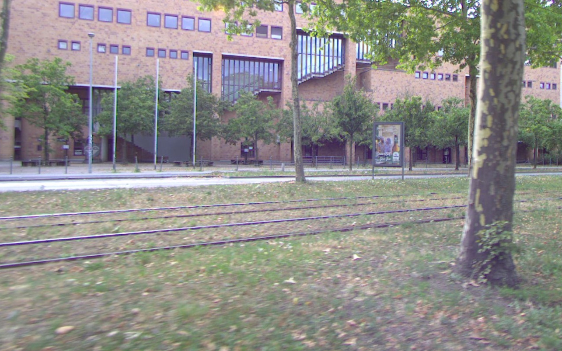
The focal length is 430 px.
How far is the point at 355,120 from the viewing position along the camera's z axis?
3216 cm

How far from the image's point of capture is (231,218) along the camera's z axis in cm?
886

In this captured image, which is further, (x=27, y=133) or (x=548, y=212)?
(x=27, y=133)

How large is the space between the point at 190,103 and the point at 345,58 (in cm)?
2444

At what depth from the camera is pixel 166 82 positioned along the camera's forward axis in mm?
48994

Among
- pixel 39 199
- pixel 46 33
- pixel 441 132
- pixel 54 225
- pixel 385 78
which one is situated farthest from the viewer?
pixel 385 78

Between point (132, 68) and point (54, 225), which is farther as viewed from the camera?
point (132, 68)

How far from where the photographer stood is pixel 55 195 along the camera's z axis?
12079 millimetres

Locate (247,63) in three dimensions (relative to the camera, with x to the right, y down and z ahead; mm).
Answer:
(-3965, -13105, 52131)

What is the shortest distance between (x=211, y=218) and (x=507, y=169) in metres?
6.21

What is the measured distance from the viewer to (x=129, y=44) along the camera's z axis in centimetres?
4793

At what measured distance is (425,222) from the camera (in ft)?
25.7

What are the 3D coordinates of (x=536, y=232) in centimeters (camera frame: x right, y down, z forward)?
(396, 85, 636)

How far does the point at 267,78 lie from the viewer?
5279cm

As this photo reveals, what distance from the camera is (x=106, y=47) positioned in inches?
1869

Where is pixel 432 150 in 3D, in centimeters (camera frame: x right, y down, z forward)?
(2229, -354, 6116)

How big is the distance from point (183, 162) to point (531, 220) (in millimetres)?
32596

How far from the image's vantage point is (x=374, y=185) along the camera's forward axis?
51.9 feet

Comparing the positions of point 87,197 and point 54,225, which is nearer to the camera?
point 54,225

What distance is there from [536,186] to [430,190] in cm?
466

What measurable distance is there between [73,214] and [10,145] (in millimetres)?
43860

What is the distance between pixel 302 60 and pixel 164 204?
158ft

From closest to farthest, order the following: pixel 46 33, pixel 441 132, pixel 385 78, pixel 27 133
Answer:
pixel 441 132 → pixel 46 33 → pixel 27 133 → pixel 385 78
